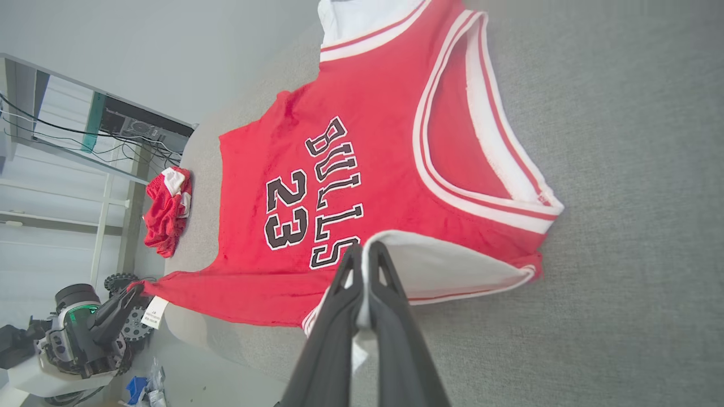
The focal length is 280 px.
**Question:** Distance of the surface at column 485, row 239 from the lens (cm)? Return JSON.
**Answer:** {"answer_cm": 18.6}

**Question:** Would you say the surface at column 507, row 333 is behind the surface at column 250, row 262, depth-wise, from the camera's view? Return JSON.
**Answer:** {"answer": false}

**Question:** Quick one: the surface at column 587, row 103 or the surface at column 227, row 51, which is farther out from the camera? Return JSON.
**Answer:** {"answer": "surface at column 227, row 51"}

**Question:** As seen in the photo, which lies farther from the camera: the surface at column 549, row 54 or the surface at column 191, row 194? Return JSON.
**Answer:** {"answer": "surface at column 191, row 194"}

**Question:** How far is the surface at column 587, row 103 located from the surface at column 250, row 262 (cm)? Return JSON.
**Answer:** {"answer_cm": 35.0}

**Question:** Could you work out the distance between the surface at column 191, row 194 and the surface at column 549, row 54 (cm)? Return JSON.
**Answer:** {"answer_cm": 54.4}

